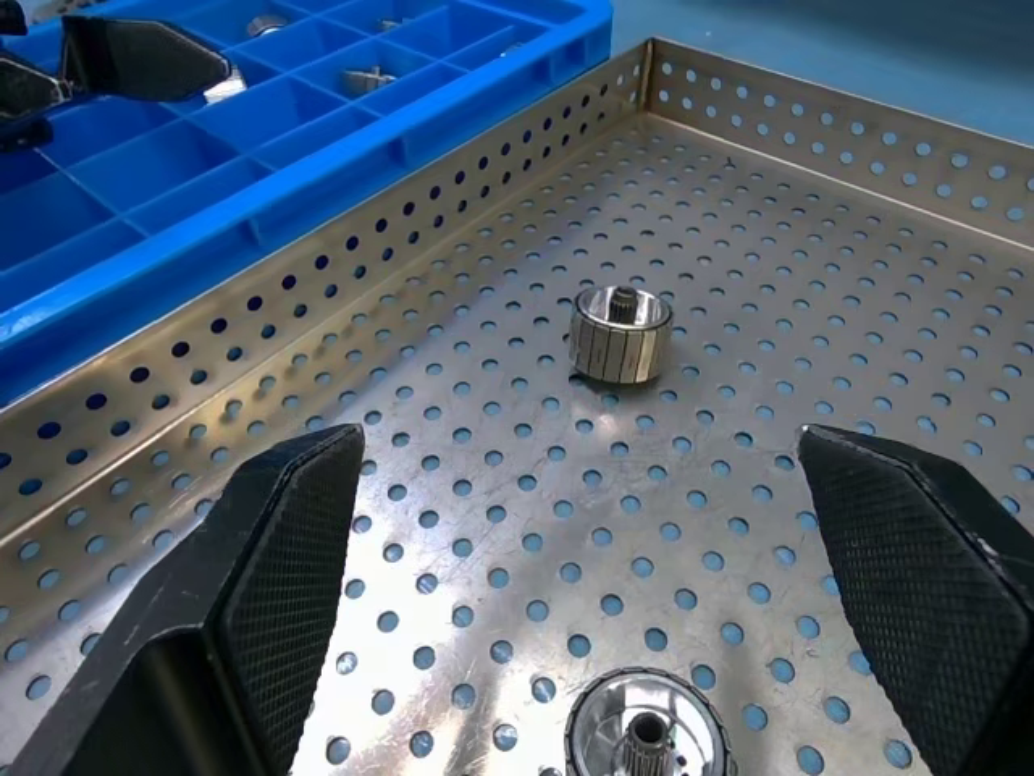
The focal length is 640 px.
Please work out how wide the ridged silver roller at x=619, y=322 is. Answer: Around 1.4 inches.
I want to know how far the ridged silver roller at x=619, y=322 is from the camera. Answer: Around 9.0 inches.
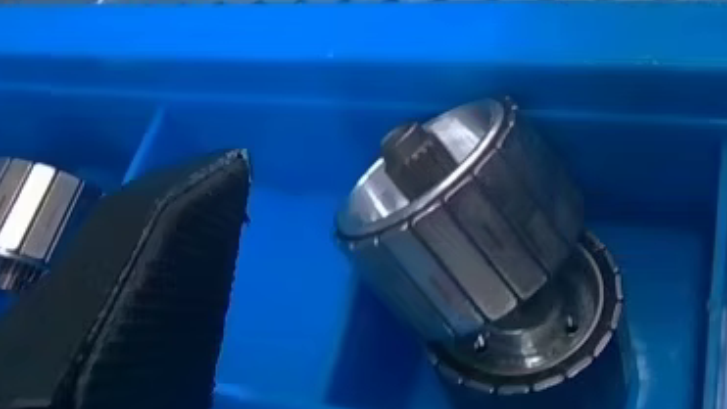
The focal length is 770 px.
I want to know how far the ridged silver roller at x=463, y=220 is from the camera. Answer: Around 4.4 inches.
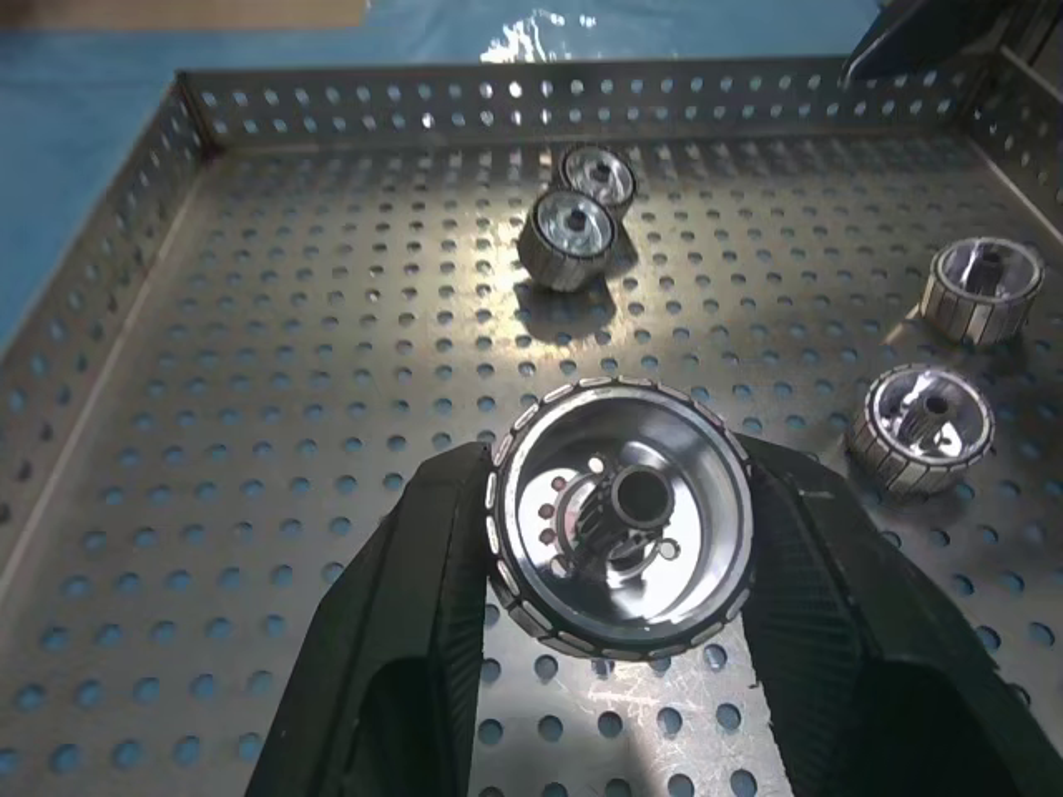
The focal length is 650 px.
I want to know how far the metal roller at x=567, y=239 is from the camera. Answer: Around 9.5 inches.
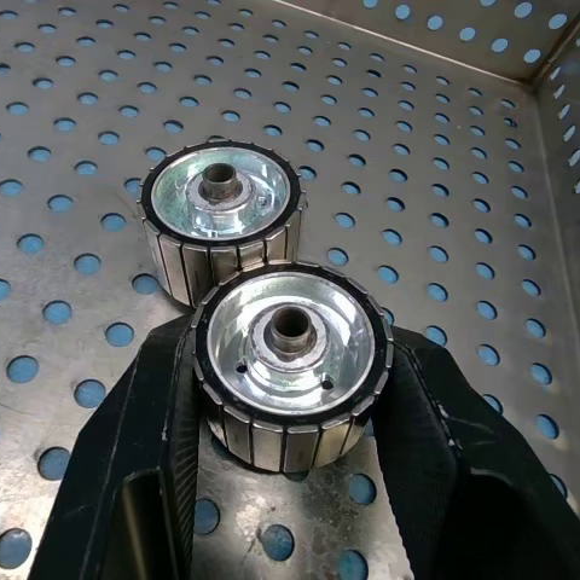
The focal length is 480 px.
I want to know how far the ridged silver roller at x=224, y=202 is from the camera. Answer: Around 4.3 inches.
